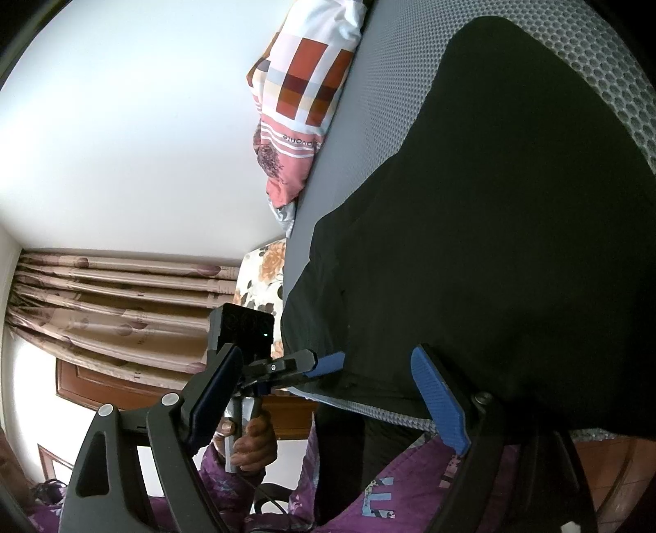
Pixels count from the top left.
So how far away from us is point column 226, row 176 in this picture, in cm? No need to be exact. Answer: 78
Depth of point column 226, row 183 from the viewer, in cm? No need to be exact. Answer: 81
Roughly how far is point column 226, row 176 from point column 124, row 300 in the actual scene, in cm? No need to be exact. Answer: 95
is the camera less than 180 cm away from point column 210, row 170 Answer: Yes
